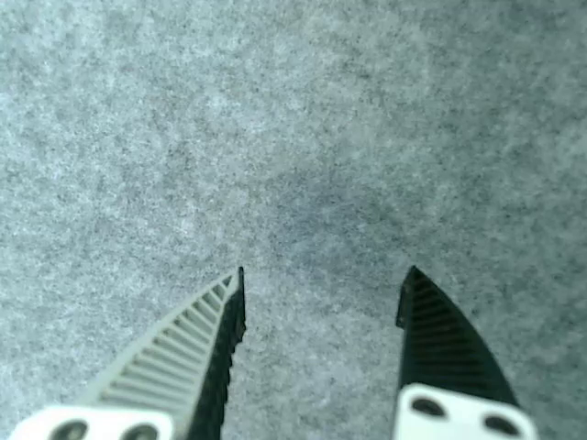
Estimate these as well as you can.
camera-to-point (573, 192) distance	5.4 inches
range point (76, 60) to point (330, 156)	3.5 inches
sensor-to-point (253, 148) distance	5.4 inches
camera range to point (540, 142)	5.3 inches
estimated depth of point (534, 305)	5.6 inches
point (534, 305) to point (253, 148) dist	4.3 inches
